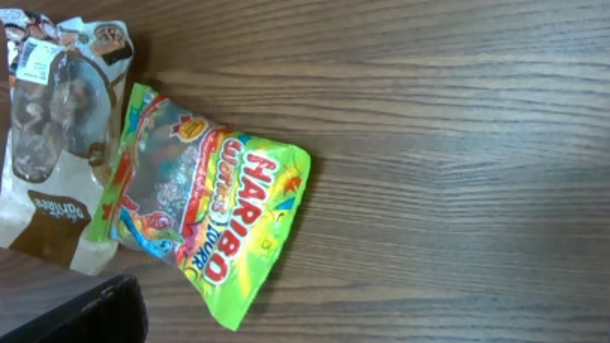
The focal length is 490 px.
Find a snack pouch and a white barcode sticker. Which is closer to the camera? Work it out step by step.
Snack pouch: pixel (206, 187), depth ≈ 37.5 cm
White barcode sticker: pixel (39, 51), depth ≈ 43.4 cm
Comparison: 37.5 < 43.4
Closer: snack pouch
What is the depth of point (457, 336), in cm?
33.1
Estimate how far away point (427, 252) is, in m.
0.340
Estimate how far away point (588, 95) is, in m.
0.305
